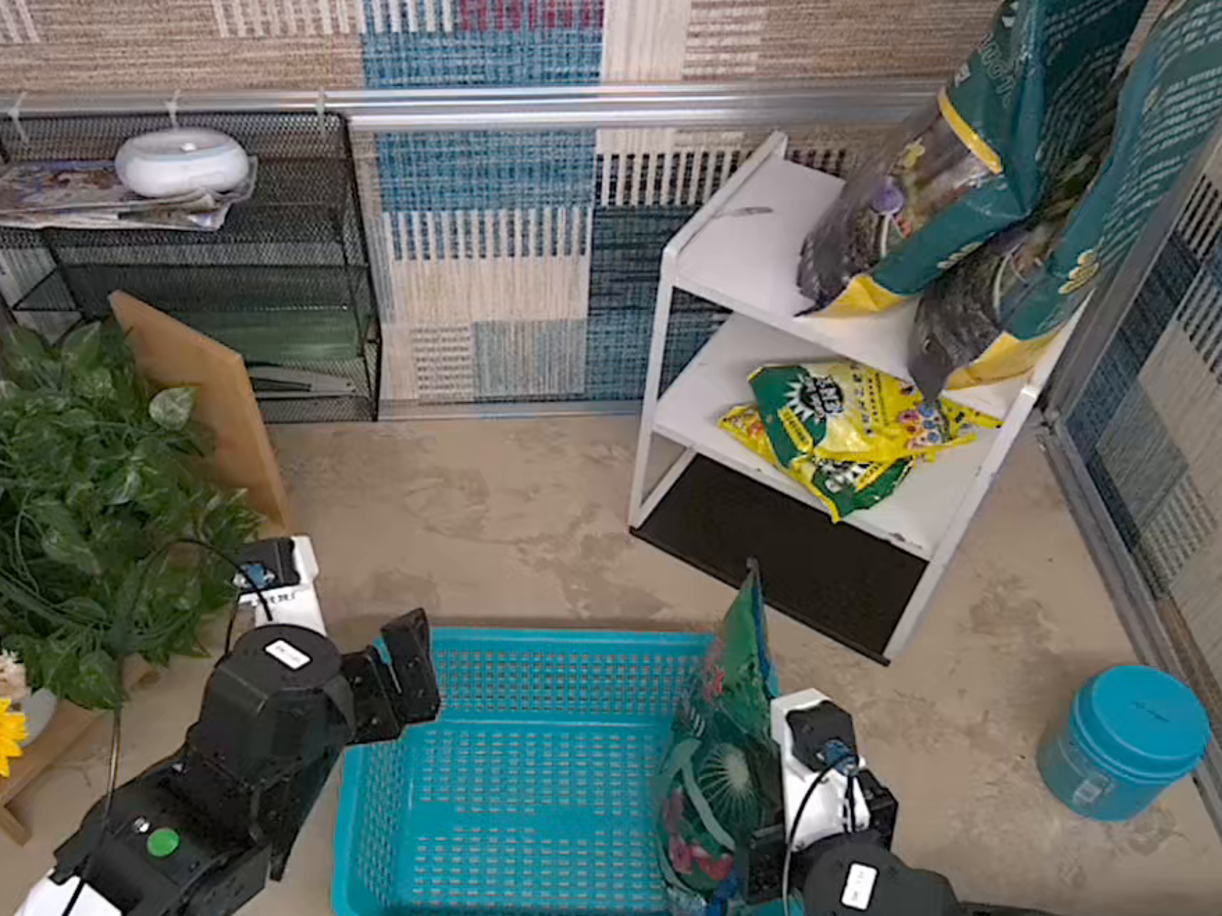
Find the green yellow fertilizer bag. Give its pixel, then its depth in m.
(848, 435), 0.898 m
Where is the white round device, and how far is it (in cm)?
(177, 160), 88.6 cm
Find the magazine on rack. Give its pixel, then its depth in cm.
(81, 192), 91.2 cm
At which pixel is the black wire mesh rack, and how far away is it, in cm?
(282, 281), 112.8 cm
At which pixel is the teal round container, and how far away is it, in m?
(1133, 737), 0.837 m
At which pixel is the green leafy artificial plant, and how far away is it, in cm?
(79, 491), 82.7 cm
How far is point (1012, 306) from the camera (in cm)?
65.2
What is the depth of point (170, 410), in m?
0.867
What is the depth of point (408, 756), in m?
0.945
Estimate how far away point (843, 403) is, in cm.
90.4
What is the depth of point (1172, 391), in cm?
105.7
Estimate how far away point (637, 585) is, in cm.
107.3
